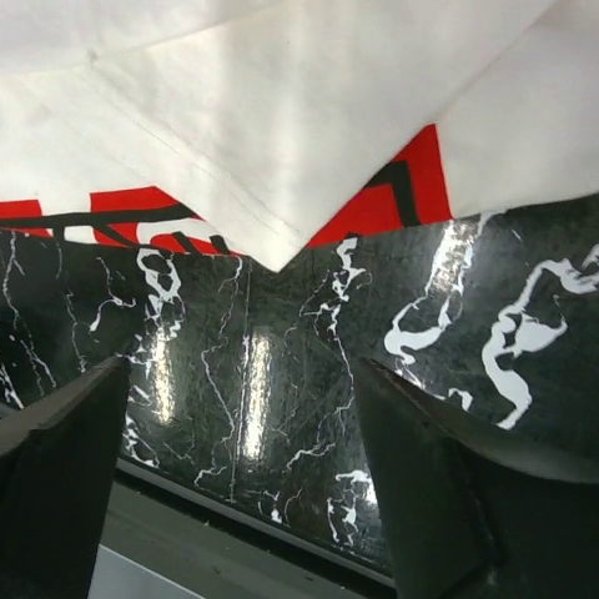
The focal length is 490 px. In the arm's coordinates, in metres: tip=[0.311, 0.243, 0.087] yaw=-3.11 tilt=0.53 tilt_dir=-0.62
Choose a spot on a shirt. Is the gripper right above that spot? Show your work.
Shirt: pixel (272, 256)
Going straight down, the gripper lands at: (320, 259)
Offset right in the picture ≈ -0.017 m
Offset up in the picture ≈ 0.004 m
Picture right, in the arm's axes = (cos(yaw), sin(yaw)) = (cos(-3.11), sin(-3.11)) = (-1.000, -0.032)
Picture up, in the arm's axes = (-sin(yaw), cos(yaw)) = (0.032, -1.000)
Move = offset right × picture right + offset up × picture up = -0.017 × (-1.000, -0.032) + 0.004 × (0.032, -1.000) = (0.017, -0.003) m
Goal = tip + move = (0.311, 0.243) + (0.017, -0.003) = (0.328, 0.240) m
Distance to move = √(0.017² + (-0.003)²) = 0.017 m
Lined up (within 0.02 m)? 0.017 < 0.02, so yes
